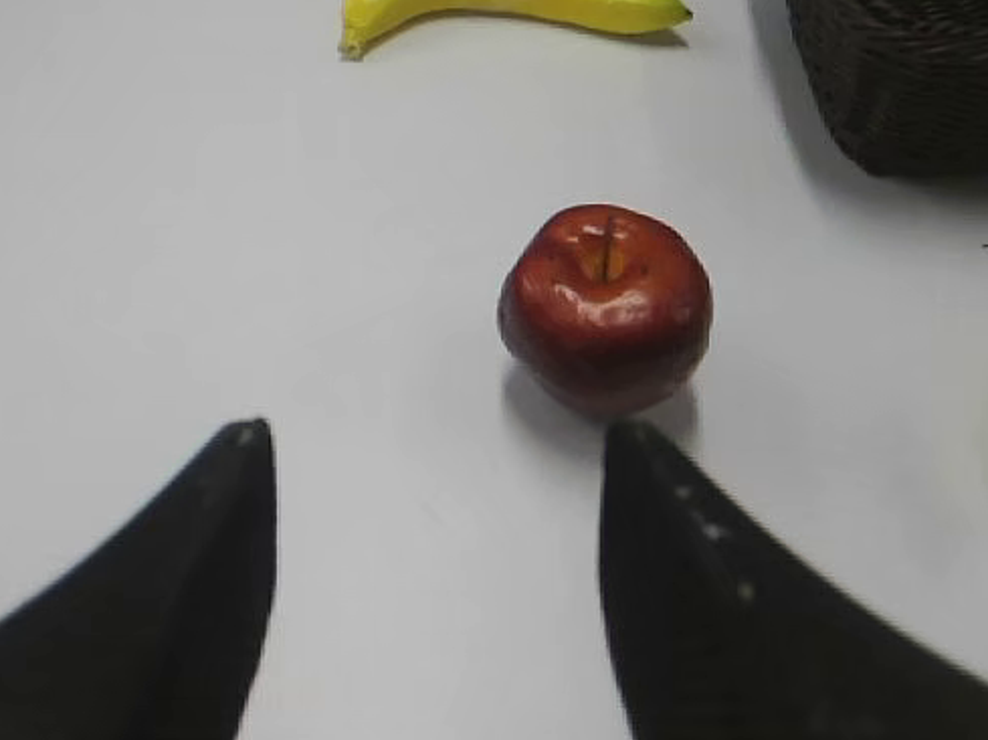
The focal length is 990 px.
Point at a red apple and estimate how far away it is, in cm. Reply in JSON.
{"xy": [605, 306], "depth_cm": 32.9}
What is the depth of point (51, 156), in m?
0.474
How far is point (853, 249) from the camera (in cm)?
42.9
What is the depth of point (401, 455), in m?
0.370
